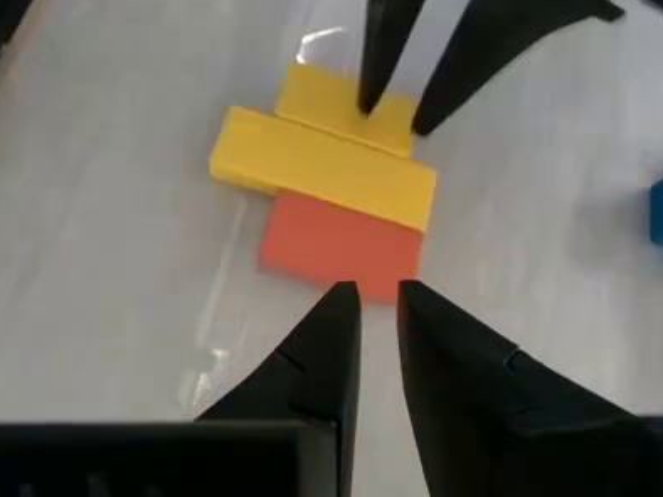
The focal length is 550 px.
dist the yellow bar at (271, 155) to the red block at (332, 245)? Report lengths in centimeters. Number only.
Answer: 4.2
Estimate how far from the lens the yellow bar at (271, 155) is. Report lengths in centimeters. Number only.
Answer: 21.3
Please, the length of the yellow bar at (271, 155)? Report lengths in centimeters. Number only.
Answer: 8.6
